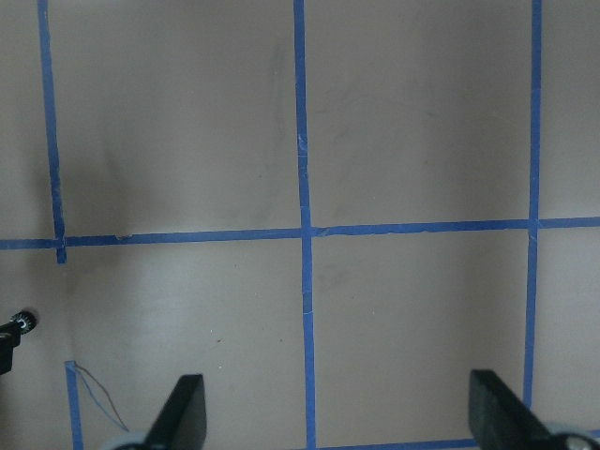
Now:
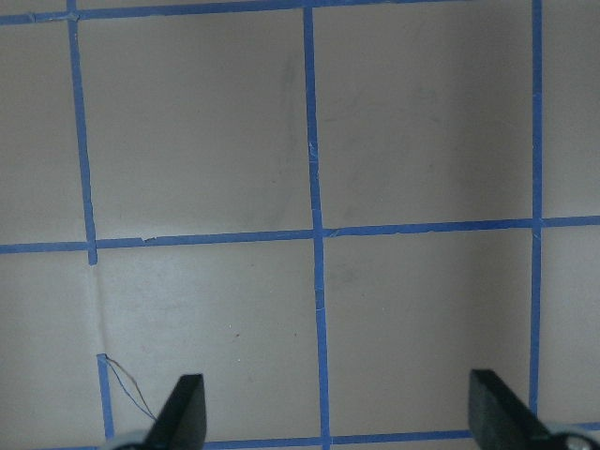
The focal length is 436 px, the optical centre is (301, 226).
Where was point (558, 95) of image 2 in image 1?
[557, 91]
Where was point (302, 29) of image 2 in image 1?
[292, 14]
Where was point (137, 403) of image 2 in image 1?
[109, 414]
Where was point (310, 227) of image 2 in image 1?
[298, 225]
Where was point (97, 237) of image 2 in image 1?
[67, 234]
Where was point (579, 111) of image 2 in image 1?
[578, 108]
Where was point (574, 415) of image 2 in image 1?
[568, 423]
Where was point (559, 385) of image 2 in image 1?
[553, 392]
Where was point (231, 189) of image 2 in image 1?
[213, 184]
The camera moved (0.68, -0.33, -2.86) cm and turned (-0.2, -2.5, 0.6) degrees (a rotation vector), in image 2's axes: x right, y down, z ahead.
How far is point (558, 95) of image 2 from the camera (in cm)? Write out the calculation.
Same point in image 1: (557, 91)
Lens distortion: small
Without the rotation = (557, 91) rotated by (0.2, 2.5, -0.6) degrees = (582, 83)
Parallax in x = 582 - 558 = 24 px
Pixels from centre = 582 - 301 = 281 px
Depth = (focal length × move right - pixels from centre × move ahead) / parallax = (436 × 0.68 - 281 × (-2.86)) / 24 = (296.48 - (-803.66)) / 24 = 1100.14 / 24 = 45.8 cm
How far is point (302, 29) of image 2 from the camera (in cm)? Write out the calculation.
Same point in image 1: (292, 14)
Lens distortion: small
Without the rotation = (292, 14) rotated by (0.2, 2.5, -0.6) degrees = (309, 12)
Parallax in y = 12 - 29 = -17 px
Pixels from centre = 12 - 226 = -214 px
Depth = (focal length × move down - pixels from centre × move ahead) / parallax = (436 × (-0.33) - (-214) × (-2.86)) / (-17) = (-143.88 - 612.04) / (-17) = -755.92 / (-17) = 44.5 cm
